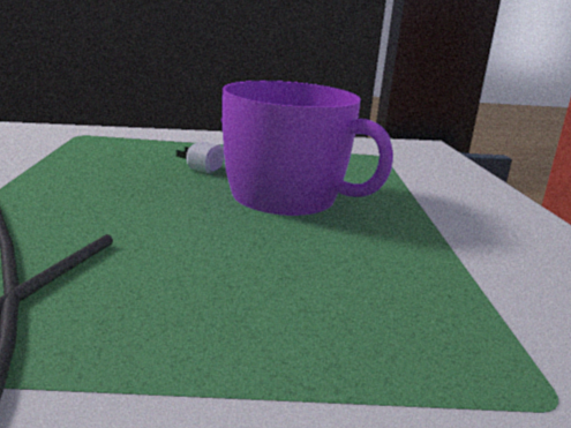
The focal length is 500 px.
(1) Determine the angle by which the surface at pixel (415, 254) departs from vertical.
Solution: 90 deg
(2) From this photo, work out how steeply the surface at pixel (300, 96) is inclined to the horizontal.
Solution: 89 deg
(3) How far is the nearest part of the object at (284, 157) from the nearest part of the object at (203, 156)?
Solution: 0.9 inches
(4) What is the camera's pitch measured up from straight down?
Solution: 66 deg
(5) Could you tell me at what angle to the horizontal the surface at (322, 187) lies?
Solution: 79 deg
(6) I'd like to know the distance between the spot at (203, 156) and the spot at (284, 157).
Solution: 4.2 inches
